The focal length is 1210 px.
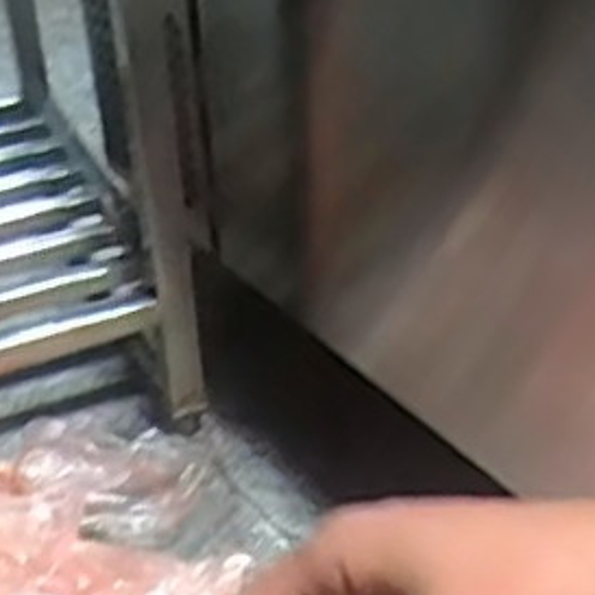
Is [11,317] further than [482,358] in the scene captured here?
Yes

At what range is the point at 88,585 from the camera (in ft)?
3.481

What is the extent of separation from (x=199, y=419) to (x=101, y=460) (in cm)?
12.7

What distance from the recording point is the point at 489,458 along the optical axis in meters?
1.357

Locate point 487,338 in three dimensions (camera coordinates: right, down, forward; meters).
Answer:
(0.195, 0.043, 1.269)

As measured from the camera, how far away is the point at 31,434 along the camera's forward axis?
1319 mm

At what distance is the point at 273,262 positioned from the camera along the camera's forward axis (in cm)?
146.5

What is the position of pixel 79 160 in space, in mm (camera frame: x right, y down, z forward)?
(-282, -178, 1561)

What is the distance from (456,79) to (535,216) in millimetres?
201

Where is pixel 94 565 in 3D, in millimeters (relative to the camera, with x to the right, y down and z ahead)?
(-186, 246, 1101)

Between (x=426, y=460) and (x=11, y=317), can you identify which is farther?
(x=11, y=317)

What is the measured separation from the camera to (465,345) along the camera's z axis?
129.0cm

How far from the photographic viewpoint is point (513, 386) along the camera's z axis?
1278 millimetres

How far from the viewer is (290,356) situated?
131.8 centimetres

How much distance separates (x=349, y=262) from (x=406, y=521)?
104.6cm

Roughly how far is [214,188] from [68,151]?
0.296 metres

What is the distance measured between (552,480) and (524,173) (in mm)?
365

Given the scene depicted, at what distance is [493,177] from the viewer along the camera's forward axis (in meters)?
1.194

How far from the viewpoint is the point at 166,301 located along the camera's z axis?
4.193 ft

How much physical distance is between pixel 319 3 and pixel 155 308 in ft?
1.258
